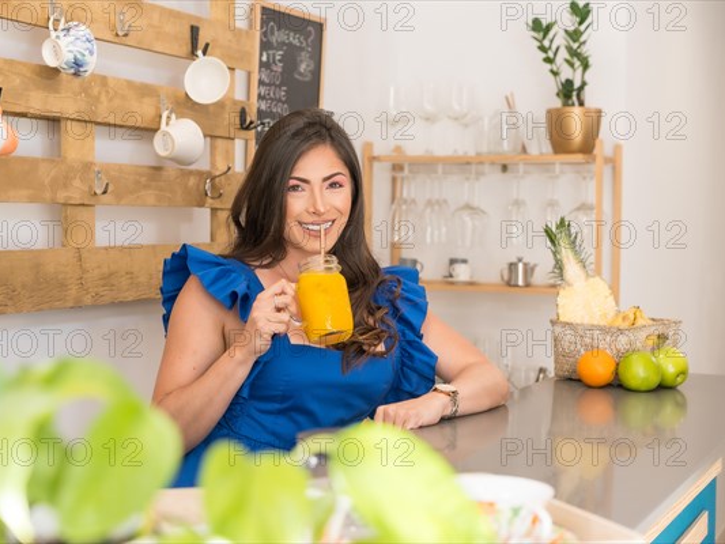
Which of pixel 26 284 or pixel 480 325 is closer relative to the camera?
pixel 26 284

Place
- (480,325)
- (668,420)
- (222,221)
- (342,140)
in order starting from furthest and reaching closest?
(480,325)
(222,221)
(342,140)
(668,420)

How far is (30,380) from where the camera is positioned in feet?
1.66

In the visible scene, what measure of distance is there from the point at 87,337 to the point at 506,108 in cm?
181

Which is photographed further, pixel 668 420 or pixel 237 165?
pixel 237 165

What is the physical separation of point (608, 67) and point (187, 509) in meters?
3.05

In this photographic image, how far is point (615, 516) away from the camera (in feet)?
4.37

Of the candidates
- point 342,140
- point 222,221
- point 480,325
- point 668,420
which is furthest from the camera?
point 480,325

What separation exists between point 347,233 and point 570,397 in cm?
65

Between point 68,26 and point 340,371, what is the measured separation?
3.69ft

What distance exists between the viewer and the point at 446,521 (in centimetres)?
54

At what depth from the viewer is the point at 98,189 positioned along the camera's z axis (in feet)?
9.20

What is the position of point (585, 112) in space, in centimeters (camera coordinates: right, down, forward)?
(74, -53, 354)

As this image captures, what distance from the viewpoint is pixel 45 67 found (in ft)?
8.64

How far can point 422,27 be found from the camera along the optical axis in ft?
13.6

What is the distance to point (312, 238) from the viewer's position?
2.35m

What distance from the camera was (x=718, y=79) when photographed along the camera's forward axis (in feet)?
16.9

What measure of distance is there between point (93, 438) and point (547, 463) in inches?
47.7

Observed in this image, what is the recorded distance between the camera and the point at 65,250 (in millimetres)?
2699

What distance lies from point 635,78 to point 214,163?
5.18ft

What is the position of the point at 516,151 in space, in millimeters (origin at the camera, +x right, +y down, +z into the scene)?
(545, -427, 3768)

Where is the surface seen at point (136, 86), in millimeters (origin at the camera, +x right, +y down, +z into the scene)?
(-622, -512, 2925)
